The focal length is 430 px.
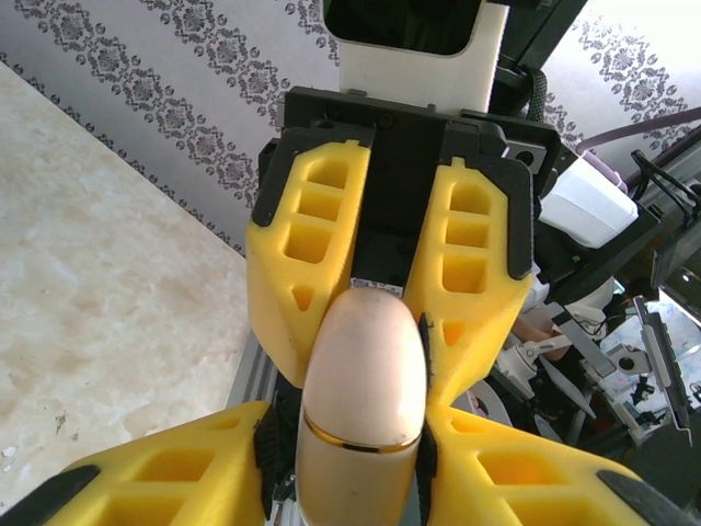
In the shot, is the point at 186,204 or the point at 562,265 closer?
the point at 562,265

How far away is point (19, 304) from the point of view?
367mm

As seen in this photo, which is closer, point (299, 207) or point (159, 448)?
point (159, 448)

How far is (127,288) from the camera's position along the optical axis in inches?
18.51

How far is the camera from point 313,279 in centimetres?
9.8

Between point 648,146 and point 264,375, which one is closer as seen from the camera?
point 264,375

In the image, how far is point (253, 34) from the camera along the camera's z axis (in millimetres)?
610

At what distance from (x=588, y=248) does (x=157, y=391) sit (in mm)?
444

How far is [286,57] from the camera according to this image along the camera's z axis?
24.57 inches

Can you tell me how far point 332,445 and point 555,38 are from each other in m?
0.221

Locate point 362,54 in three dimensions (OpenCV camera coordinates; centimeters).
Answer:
(0.6, -6.5, 13.2)

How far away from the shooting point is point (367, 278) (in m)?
0.174

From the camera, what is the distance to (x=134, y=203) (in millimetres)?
576

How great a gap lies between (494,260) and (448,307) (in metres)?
0.018

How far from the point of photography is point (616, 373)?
837 mm

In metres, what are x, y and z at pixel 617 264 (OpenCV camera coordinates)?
(0.263, -0.002, 0.410)

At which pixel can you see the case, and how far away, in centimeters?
(367, 384), 7.2 centimeters

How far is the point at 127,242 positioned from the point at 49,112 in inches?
8.79
